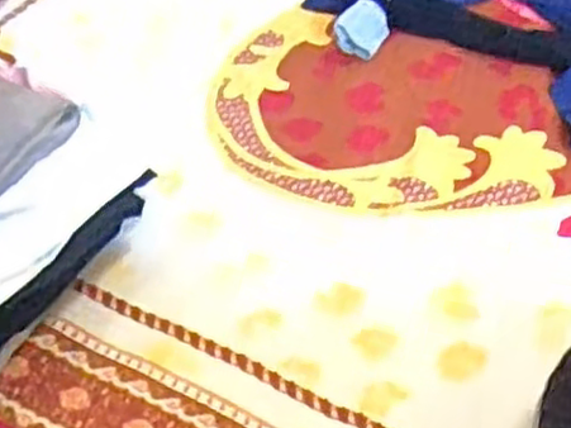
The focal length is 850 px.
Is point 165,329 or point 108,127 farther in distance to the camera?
point 108,127

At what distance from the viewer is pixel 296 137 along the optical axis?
907mm

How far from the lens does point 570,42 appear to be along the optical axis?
3.184 ft

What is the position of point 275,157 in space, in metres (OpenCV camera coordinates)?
(-0.010, -0.058, 0.884)

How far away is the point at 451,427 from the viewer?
0.66m

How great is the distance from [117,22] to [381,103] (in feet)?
1.23

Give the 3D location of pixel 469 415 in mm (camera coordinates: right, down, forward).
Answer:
(145, 160, 665)

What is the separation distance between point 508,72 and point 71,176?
0.48m

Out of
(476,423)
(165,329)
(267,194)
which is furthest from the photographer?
(267,194)

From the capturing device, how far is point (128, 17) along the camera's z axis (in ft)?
3.62

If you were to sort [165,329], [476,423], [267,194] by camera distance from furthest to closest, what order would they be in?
[267,194]
[165,329]
[476,423]

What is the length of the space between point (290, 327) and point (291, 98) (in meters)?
0.32

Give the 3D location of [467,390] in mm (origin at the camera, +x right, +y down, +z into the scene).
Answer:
(147, 143, 679)

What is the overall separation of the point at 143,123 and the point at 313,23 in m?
0.27

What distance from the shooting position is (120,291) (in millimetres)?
765

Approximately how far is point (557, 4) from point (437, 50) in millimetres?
176

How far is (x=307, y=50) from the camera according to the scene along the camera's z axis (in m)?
1.01

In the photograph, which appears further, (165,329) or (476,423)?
(165,329)

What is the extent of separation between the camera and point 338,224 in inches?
31.44

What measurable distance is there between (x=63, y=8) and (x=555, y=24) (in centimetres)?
61.0

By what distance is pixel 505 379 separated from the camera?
0.68 metres

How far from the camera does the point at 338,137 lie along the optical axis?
2.959ft

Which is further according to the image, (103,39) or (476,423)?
(103,39)
